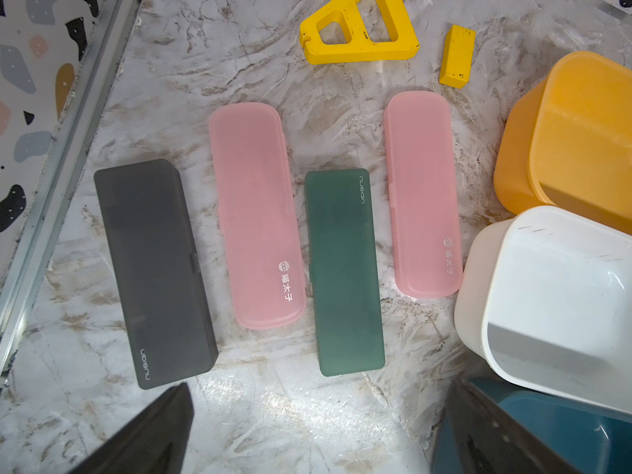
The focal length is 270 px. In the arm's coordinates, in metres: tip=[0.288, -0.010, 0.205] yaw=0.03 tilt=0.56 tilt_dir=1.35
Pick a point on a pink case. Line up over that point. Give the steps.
Pink case: at (258, 218)
Going straight down, the gripper lands at: (293, 312)
Error right in the image ≈ -0.036 m
Error up in the image ≈ 0.089 m
Image right, in the arm's axes = (cos(yaw), sin(yaw)) = (cos(0.03), sin(0.03)) = (1.000, 0.030)
Image up, in the arm's axes = (-sin(yaw), cos(yaw)) = (-0.030, 1.000)
Move = error right × image right + error up × image up = -0.036 × (1.000, 0.030) + 0.089 × (-0.030, 1.000) = (-0.039, 0.088) m
Target = tip + move = (0.288, -0.010) + (-0.039, 0.088) = (0.249, 0.078) m
Distance to move = √((-0.039)² + 0.088²) = 0.096 m
Lined up already (within 0.02 m)? 0.096 ≥ 0.02, so no
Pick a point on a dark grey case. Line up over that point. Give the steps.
Dark grey case: at (155, 275)
Going straight down, the gripper lands at: (293, 312)
Error right in the image ≈ -0.129 m
Error up in the image ≈ 0.036 m
Image right, in the arm's axes = (cos(yaw), sin(yaw)) = (cos(0.03), sin(0.03)) = (1.000, 0.030)
Image up, in the arm's axes = (-sin(yaw), cos(yaw)) = (-0.030, 1.000)
Move = error right × image right + error up × image up = -0.129 × (1.000, 0.030) + 0.036 × (-0.030, 1.000) = (-0.130, 0.032) m
Target = tip + move = (0.288, -0.010) + (-0.130, 0.032) = (0.158, 0.022) m
Distance to move = √((-0.130)² + 0.032²) = 0.134 m
Lined up already (within 0.02 m)? 0.134 ≥ 0.02, so no
